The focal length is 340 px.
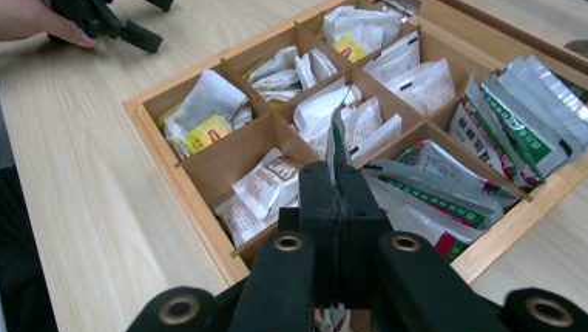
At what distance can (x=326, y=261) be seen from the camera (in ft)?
0.27

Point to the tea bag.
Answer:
(337, 139)

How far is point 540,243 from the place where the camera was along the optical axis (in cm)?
23.2

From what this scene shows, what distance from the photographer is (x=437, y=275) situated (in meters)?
0.06

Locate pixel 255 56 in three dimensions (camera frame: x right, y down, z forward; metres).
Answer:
(-0.031, -0.089, 0.272)

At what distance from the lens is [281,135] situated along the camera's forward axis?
23.1 cm

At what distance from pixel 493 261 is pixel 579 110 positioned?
0.10 meters

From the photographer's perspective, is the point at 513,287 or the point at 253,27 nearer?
the point at 513,287

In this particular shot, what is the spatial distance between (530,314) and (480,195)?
132mm

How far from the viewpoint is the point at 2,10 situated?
13.52 inches

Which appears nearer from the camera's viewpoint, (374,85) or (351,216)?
(351,216)

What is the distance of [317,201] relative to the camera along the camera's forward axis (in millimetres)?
87

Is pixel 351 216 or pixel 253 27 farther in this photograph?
pixel 253 27

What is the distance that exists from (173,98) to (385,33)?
17.5 centimetres

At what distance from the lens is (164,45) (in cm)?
40.1

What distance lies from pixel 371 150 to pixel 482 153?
6.7 centimetres

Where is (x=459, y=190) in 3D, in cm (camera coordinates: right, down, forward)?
(8.6, 1.3, 17.4)

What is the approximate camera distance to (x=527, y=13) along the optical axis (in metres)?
0.38
